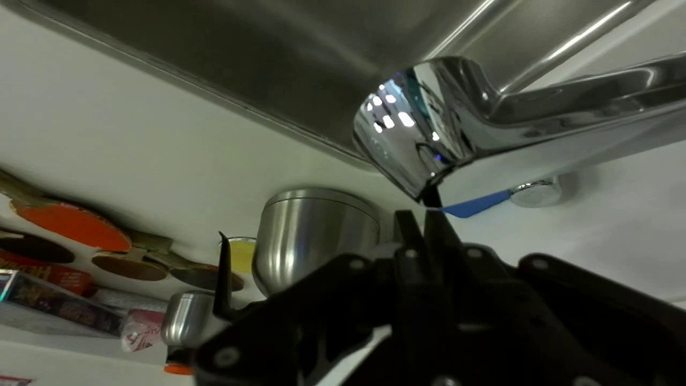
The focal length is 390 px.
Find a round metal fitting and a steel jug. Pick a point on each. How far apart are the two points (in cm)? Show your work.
Round metal fitting: pixel (536, 193), depth ≈ 34.5 cm
Steel jug: pixel (315, 236), depth ≈ 46.7 cm
Difference in the image plane ≈ 20.8 cm
Depth difference = 46.7 − 34.5 = 12.2 cm
Distance = √(difference in the image plane² + depth difference²) = √(20.8² + 12.2²) = 24.1 cm
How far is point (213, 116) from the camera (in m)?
0.39
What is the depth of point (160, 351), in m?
1.13
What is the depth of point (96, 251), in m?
0.78
